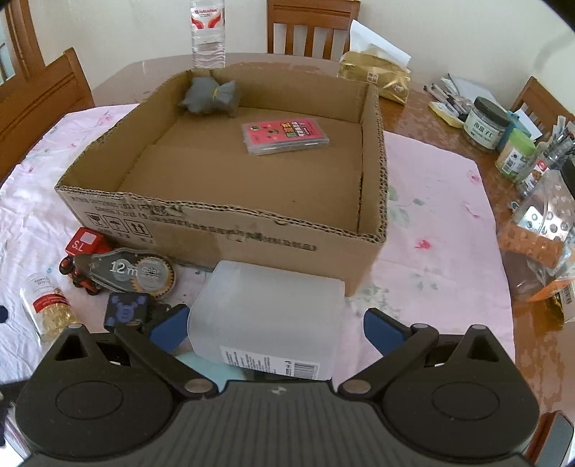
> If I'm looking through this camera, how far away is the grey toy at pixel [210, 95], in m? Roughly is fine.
0.28 m
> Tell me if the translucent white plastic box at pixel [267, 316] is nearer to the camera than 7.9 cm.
no
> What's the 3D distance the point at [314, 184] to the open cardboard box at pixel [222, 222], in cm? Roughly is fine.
12 cm
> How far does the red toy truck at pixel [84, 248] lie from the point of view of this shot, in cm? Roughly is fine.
19 cm
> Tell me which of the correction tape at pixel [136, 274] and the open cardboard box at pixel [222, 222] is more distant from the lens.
the correction tape
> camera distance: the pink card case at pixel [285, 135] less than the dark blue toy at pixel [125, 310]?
no
